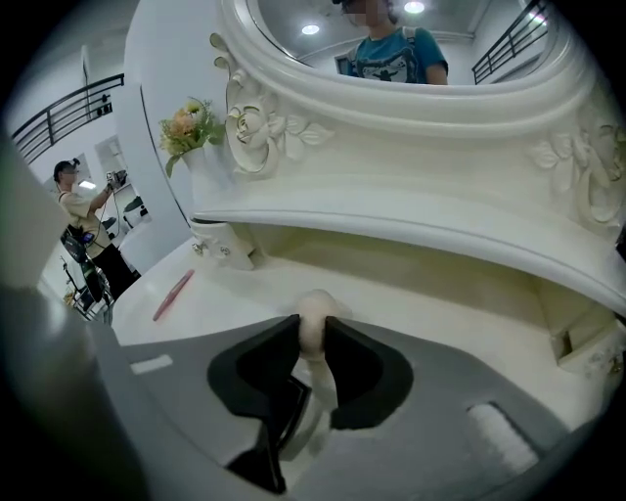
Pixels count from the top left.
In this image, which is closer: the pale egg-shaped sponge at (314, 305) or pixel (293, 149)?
The pale egg-shaped sponge at (314, 305)
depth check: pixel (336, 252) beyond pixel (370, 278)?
Yep
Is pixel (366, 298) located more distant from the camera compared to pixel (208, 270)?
Nope
